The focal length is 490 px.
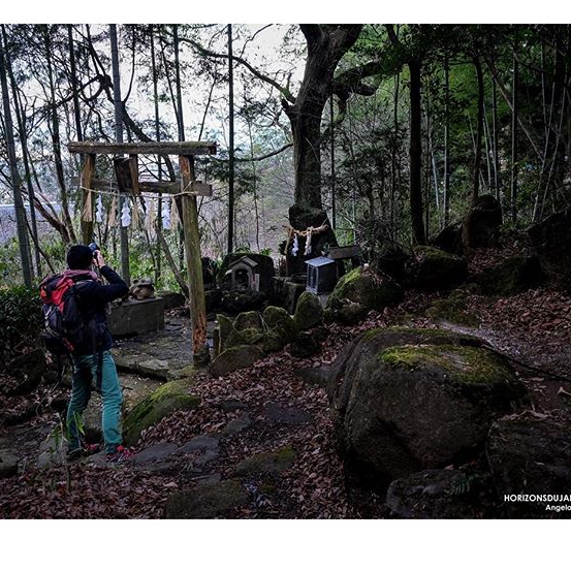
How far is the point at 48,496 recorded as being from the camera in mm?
2782

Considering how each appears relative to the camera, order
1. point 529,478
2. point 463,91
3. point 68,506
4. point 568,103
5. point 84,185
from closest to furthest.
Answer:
point 529,478 < point 68,506 < point 568,103 < point 84,185 < point 463,91

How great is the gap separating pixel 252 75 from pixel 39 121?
12.4 ft

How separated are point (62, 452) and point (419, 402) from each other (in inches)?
121

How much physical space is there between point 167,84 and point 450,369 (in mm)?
6690

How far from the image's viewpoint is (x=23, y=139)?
7216 mm

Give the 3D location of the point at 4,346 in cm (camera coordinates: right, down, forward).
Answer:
(-331, 71, 581)

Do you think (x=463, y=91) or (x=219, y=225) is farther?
(x=219, y=225)

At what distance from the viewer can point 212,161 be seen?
24.3ft

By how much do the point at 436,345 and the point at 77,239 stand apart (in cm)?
832

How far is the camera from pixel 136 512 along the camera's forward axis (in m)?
2.63

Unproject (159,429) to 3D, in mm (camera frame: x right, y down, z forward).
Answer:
(-1080, 1230, 4233)

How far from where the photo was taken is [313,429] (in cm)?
358

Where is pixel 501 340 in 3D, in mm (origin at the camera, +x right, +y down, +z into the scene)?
(1849, 468, 4150)

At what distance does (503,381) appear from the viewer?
257 cm

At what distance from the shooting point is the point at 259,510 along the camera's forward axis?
8.42ft

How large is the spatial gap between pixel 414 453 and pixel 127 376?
14.4ft

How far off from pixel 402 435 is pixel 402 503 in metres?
0.32

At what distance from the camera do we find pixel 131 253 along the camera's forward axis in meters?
10.3

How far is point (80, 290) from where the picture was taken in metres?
3.53

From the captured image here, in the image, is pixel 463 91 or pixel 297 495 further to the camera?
pixel 463 91

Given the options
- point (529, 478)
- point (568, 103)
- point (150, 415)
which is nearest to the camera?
point (529, 478)

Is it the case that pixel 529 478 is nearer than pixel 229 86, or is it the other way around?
pixel 529 478
